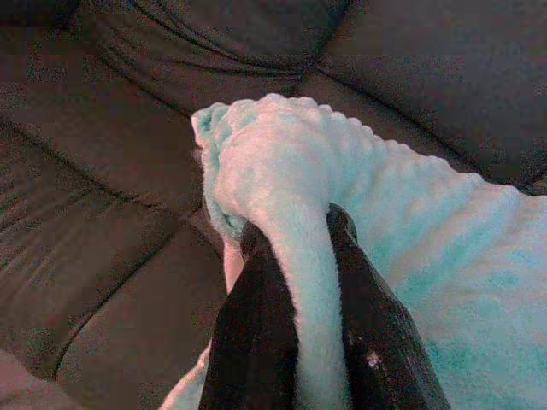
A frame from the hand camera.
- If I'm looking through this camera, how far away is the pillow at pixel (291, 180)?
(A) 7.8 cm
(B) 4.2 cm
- A
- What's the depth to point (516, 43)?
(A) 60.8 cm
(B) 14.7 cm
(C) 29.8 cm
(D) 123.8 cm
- A
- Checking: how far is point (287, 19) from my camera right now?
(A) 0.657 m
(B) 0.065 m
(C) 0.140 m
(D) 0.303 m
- A
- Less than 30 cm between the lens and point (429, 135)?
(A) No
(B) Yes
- A
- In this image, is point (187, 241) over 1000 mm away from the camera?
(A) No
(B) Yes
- A
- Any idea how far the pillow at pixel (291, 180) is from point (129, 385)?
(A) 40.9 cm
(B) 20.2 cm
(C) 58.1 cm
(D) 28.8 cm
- A
